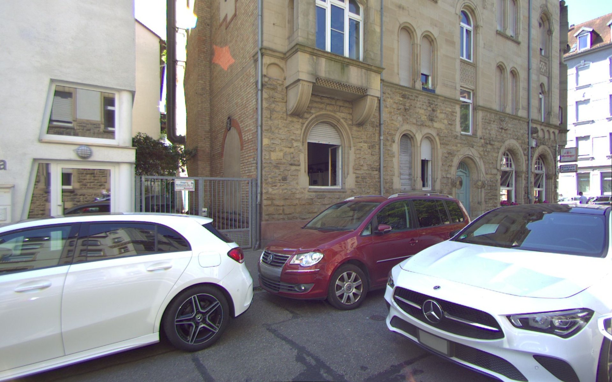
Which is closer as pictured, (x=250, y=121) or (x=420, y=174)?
(x=250, y=121)

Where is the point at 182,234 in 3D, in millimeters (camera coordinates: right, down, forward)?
(-1368, 429, 3415)

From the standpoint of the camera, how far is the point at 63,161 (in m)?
6.45

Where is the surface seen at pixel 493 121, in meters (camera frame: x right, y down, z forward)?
(8.87, -3.28, 14.99)

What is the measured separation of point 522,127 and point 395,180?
32.7ft

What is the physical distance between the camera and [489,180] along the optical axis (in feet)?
48.9

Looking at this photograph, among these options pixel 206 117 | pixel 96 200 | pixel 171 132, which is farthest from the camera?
pixel 171 132

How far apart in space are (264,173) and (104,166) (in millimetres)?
3719

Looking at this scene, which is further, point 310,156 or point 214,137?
point 310,156

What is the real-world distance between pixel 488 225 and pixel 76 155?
7732 mm

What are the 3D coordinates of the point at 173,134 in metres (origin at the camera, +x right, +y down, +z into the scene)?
(-6.47, -2.71, 15.10)

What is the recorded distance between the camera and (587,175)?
1254 inches

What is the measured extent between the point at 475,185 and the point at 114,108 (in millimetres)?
14180

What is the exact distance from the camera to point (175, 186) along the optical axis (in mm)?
7757

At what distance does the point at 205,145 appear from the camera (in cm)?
1327

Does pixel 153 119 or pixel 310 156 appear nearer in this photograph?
pixel 310 156

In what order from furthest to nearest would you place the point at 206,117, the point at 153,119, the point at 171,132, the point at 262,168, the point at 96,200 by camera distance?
the point at 153,119 > the point at 171,132 > the point at 206,117 > the point at 96,200 > the point at 262,168

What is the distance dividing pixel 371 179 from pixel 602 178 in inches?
1344

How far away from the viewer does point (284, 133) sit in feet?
29.7

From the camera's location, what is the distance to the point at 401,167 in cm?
1195

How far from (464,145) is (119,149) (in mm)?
13074

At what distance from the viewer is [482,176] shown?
14553 mm

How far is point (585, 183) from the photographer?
3196 cm
